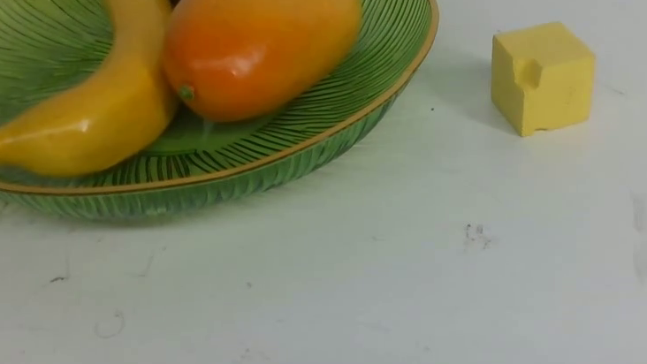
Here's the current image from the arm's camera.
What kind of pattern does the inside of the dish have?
It has a pattern of many fine, curving lines.
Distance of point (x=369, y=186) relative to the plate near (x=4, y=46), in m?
0.198
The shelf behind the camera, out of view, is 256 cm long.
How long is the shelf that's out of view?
The shelf is 256 cm long.
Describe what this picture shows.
A dish holding a banana and a mango-like fruit sits on a pale surface, with a small chipped block off to the right.
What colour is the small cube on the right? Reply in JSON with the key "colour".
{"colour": "yellow"}
